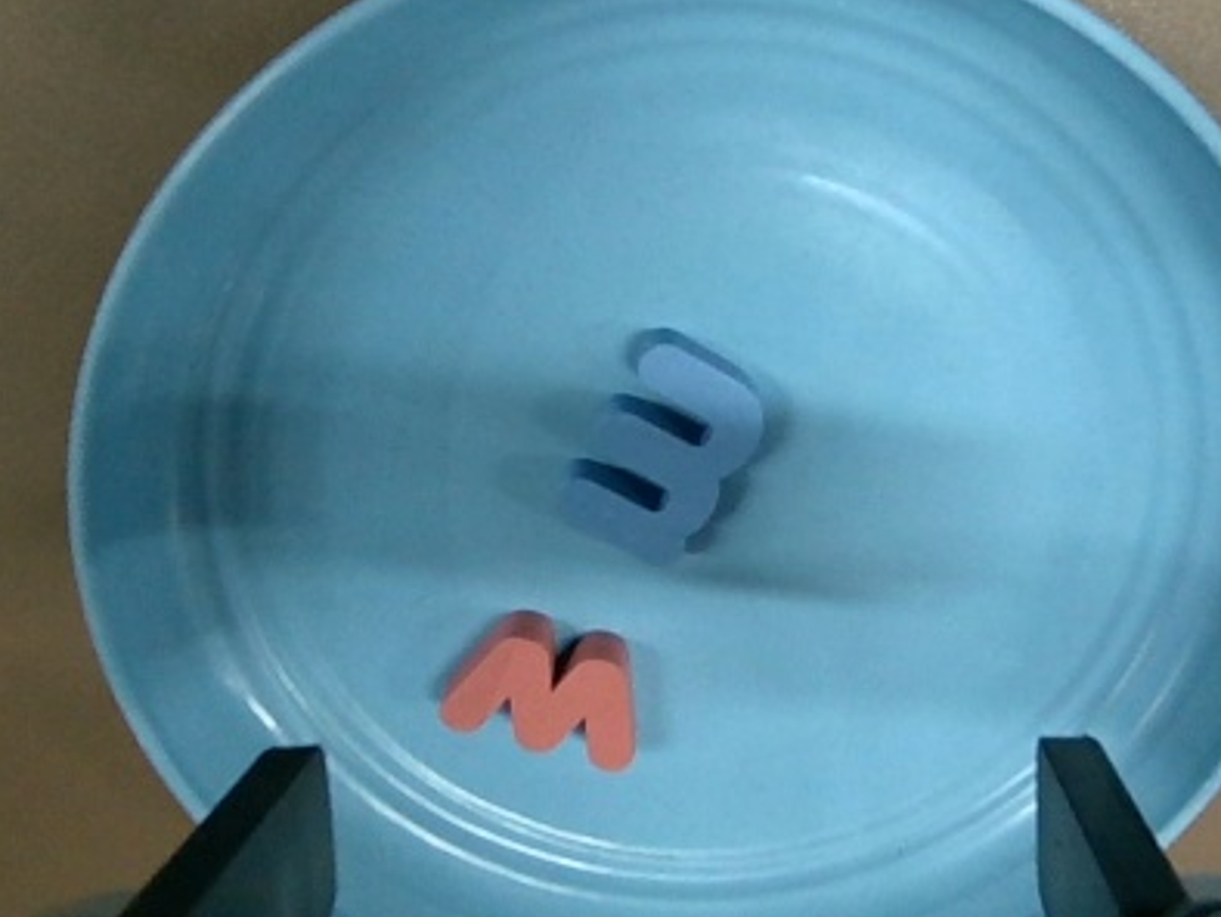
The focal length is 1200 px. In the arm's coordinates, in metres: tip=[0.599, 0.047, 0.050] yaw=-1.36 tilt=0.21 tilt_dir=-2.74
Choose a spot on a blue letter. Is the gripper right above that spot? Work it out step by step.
Blue letter: at (670, 450)
Spot straight below the gripper: (690, 568)
Error right in the image ≈ -0.003 m
Error up in the image ≈ 0.026 m
Image right, in the arm's axes = (cos(yaw), sin(yaw)) = (cos(-1.36), sin(-1.36)) = (0.209, -0.978)
Image up, in the arm's axes = (-sin(yaw), cos(yaw)) = (0.978, 0.209)
Move = error right × image right + error up × image up = -0.003 × (0.209, -0.978) + 0.026 × (0.978, 0.209) = (0.025, 0.008) m
Target = tip + move = (0.599, 0.047) + (0.025, 0.008) = (0.624, 0.055) m
Length of the move = √(0.025² + 0.008²) = 0.026 m
Lined up (within 0.02 m)? 0.026 ≥ 0.02, so no
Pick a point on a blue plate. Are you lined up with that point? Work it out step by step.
Blue plate: at (1194, 351)
Spot straight below the gripper: (690, 568)
Error right in the image ≈ 0.084 m
Error up in the image ≈ 0.040 m
Image right, in the arm's axes = (cos(yaw), sin(yaw)) = (cos(-1.36), sin(-1.36)) = (0.209, -0.978)
Image up, in the arm's axes = (-sin(yaw), cos(yaw)) = (0.978, 0.209)
Move = error right × image right + error up × image up = 0.084 × (0.209, -0.978) + 0.040 × (0.978, 0.209) = (0.057, -0.074) m
Target = tip + move = (0.599, 0.047) + (0.057, -0.074) = (0.656, -0.027) m
Length of the move = √(0.057² + (-0.074)²) = 0.093 m
Lined up (within 0.02 m)? 0.093 ≥ 0.02, so no
